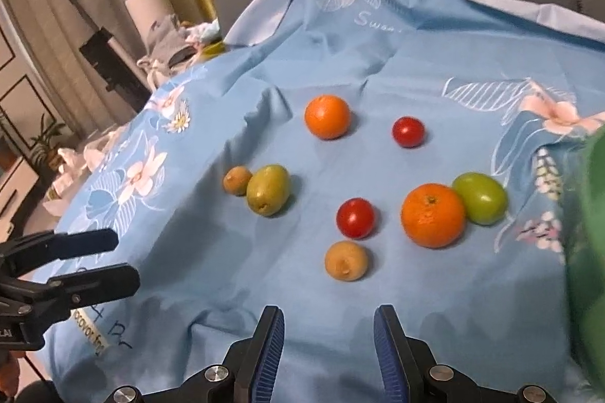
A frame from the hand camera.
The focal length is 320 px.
Would you mind estimating how wide the yellow fruit near (346, 259) is? Answer in mm.
27 millimetres

Depth reading at the bright red tomato near (354, 217)? Answer in mm.
212 millimetres

Work out how far the blue cloth near (508, 94) is from the camera's viewpoint. Answer in mm.
249 millimetres

